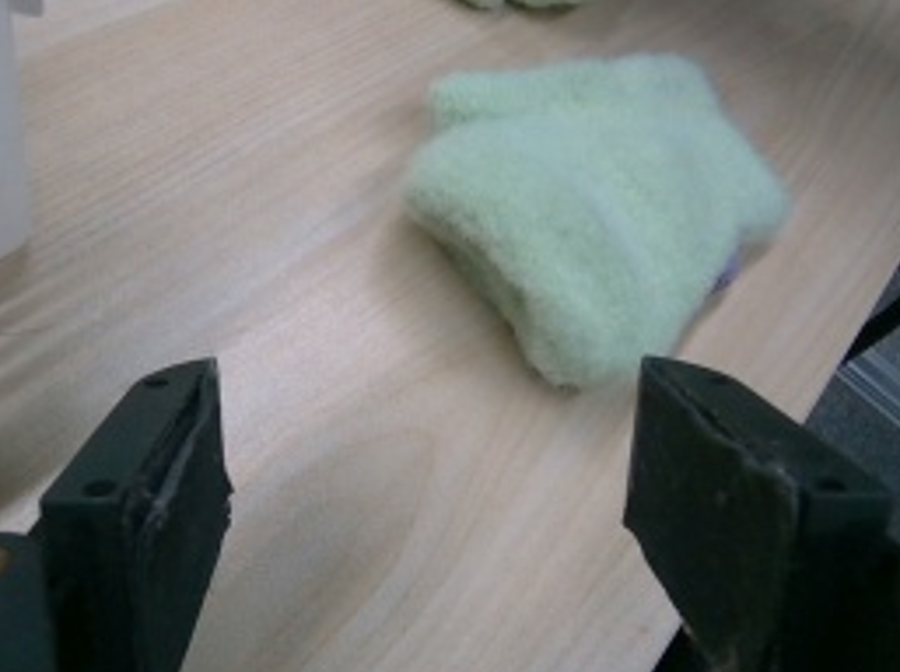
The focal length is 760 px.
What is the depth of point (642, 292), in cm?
16.5
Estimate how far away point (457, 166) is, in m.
0.166
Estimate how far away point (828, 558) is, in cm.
6.8
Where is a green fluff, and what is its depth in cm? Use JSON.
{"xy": [597, 190], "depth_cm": 17.5}
